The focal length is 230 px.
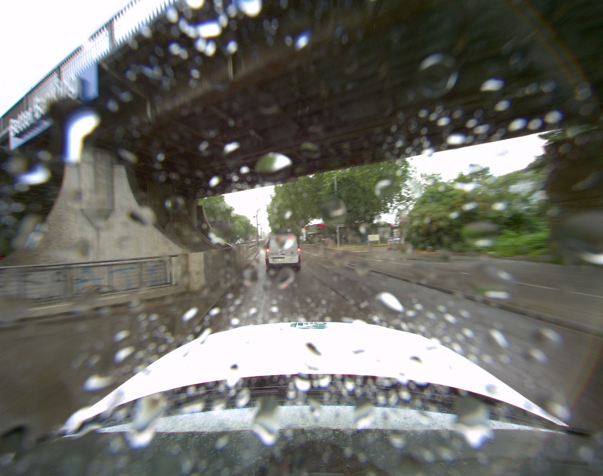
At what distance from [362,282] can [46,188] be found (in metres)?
21.4

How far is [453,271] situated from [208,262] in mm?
8849

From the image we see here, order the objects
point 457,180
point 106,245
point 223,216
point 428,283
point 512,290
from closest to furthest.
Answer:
point 512,290 < point 428,283 < point 106,245 < point 457,180 < point 223,216

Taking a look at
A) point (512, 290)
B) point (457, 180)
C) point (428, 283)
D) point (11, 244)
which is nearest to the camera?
point (512, 290)

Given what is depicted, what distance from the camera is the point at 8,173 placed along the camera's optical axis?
13.0 meters

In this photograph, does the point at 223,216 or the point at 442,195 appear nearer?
the point at 442,195

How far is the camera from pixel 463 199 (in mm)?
15293

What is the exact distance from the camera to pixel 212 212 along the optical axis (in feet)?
204

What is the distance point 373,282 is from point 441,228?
11471mm

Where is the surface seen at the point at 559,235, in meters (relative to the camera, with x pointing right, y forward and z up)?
(9.72, 8.65, 0.06)

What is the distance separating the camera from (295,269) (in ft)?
34.4

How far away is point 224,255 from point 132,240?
3.17 metres

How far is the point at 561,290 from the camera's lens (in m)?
5.30

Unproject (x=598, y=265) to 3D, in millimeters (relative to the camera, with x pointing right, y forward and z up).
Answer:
(9624, 7413, -920)

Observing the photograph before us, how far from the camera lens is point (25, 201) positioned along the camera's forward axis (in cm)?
1640

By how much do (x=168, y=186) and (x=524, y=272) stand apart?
1606 cm

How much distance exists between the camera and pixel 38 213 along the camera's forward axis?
2161 centimetres

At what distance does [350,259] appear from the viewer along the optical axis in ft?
55.6

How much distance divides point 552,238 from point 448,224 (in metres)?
6.89

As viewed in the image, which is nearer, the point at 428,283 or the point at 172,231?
the point at 428,283

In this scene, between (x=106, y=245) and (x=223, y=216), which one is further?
(x=223, y=216)

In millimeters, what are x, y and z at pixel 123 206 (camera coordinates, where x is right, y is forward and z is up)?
(-6493, 8025, 1066)

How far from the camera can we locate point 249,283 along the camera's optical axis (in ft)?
27.0
